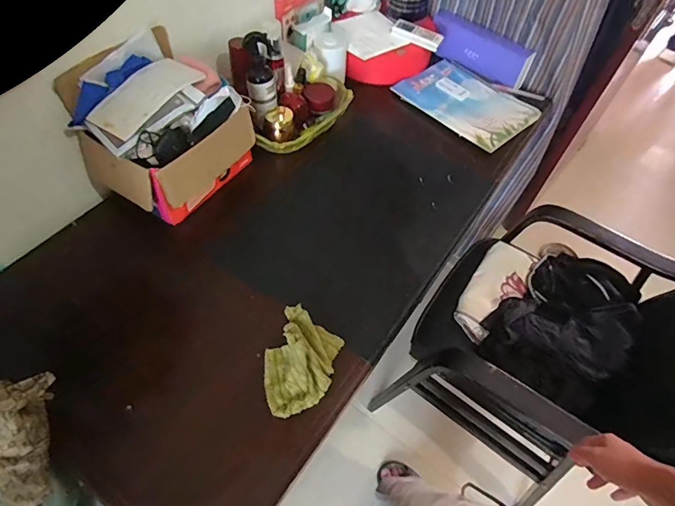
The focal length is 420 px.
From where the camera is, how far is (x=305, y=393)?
0.58 m

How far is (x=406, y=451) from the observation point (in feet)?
4.09

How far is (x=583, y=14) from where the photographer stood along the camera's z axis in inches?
35.24

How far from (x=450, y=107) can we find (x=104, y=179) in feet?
2.42

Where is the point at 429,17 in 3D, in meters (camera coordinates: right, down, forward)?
(0.233, -0.592, 1.049)

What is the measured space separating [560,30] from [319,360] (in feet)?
2.90

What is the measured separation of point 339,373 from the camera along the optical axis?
627 mm

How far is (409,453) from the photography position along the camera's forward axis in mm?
1243

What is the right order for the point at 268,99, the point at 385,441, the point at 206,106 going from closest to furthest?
the point at 206,106
the point at 268,99
the point at 385,441

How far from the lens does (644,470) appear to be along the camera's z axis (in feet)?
1.56

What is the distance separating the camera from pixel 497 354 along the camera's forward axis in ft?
3.00

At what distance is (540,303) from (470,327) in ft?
0.61

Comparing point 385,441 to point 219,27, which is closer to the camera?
point 219,27

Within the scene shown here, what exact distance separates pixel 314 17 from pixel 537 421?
3.157 ft

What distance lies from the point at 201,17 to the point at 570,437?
114.3cm

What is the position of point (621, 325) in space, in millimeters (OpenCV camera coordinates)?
(649, 167, 953)

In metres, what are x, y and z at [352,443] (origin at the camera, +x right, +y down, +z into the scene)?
(0.045, 0.573, 1.254)

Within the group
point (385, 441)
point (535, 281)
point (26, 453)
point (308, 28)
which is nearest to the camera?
point (26, 453)

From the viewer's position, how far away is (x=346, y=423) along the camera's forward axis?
127.9 cm

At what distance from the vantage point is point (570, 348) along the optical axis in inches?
35.42

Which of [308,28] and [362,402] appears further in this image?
[362,402]

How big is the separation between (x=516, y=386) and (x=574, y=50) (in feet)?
2.50
